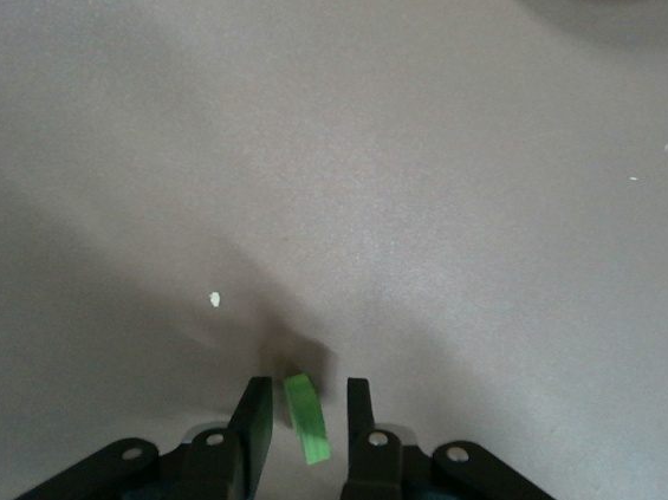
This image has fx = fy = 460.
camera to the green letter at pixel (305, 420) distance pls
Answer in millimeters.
149 mm

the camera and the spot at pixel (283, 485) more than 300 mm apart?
no

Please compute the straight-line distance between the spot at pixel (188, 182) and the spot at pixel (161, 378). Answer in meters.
0.066 m

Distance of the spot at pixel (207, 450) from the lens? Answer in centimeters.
11.3 cm

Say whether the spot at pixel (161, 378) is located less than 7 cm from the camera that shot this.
no

